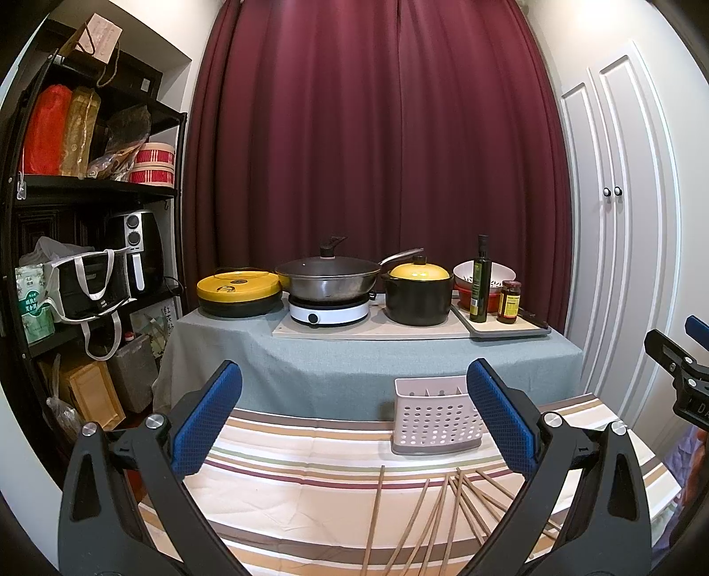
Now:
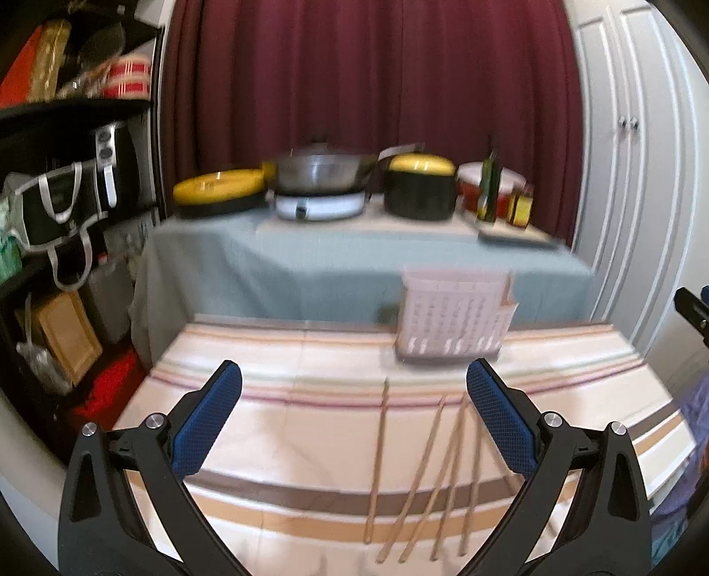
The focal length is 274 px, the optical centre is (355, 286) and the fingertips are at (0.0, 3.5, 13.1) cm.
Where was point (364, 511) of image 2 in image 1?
[360, 560]
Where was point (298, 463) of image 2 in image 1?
[310, 526]
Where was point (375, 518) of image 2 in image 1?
[368, 565]
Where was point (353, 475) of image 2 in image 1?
[353, 536]
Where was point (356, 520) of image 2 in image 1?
[353, 567]
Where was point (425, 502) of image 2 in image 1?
[407, 556]
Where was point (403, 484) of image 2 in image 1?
[391, 543]
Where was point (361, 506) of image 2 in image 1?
[358, 557]
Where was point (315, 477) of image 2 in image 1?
[323, 536]
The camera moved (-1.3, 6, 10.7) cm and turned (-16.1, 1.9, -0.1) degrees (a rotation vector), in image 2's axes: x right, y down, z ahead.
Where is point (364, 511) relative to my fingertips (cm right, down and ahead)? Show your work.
Same point in image 1: (360, 560)
Lens distortion: too large to triangulate
Depth by eye ≈ 21.7 cm
Right of the camera ≈ 1.0 cm
Down from the camera ≈ 23.8 cm
From the fingertips = (right, down, depth) − fingertips = (1.0, 23.8, 21.7) − (0.0, 3.5, 13.1) = (1.0, 20.3, 8.6) cm
Between the fingers? no
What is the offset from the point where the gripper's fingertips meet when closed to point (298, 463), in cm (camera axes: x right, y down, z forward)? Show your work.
Same point in image 1: (310, 526)
Lens distortion: too large to triangulate
Depth by eye ≈ 27.0 cm
Right of the camera ≈ -6.7 cm
Down from the camera ≈ 20.9 cm
From the fingertips = (right, down, depth) − fingertips = (-6.7, 20.9, 27.0) − (0.0, 3.5, 13.1) = (-6.7, 17.4, 13.9) cm
Between the fingers? no
